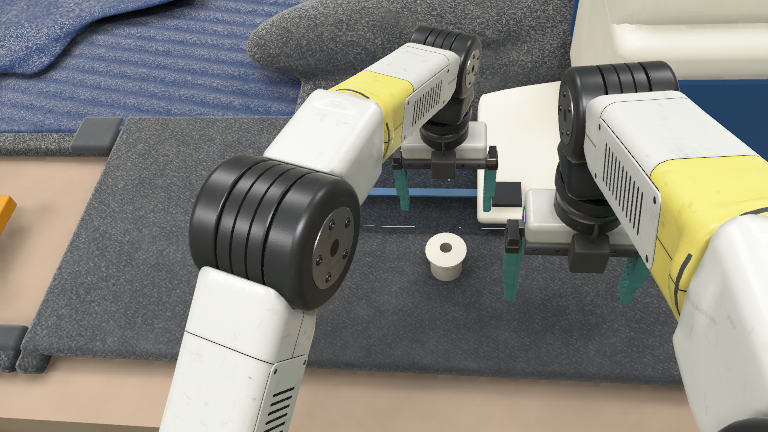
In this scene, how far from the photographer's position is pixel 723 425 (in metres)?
0.24

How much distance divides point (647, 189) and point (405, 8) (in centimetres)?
111.1

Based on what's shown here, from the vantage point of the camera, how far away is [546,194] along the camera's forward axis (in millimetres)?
589

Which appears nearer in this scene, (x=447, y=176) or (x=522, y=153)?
(x=447, y=176)

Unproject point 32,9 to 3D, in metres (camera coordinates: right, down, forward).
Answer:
(-0.876, -0.515, 1.582)

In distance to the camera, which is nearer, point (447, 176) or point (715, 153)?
point (715, 153)

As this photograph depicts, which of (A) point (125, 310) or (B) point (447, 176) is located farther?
(A) point (125, 310)

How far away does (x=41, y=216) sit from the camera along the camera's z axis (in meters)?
1.26

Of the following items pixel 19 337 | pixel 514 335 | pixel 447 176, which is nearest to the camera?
pixel 447 176

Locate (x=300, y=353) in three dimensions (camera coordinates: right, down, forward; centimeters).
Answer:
(-6.4, 10.6, 48.9)

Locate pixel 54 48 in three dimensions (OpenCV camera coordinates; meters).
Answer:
(-0.781, -0.397, 1.505)

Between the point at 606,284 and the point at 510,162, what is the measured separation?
0.896 ft

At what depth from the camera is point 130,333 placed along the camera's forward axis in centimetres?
104.2

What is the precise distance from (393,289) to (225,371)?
2.002ft

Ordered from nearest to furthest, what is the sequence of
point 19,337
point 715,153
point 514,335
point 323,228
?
point 715,153, point 323,228, point 514,335, point 19,337

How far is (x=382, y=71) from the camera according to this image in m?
0.61

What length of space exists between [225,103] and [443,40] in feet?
2.55

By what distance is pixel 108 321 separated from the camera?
1.06 m

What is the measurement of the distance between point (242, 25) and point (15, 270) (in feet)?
2.45

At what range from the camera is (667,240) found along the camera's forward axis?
30.7cm

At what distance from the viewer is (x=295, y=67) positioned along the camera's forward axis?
1.31 metres

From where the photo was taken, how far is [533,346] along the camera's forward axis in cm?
96.5

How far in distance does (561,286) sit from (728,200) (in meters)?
0.76
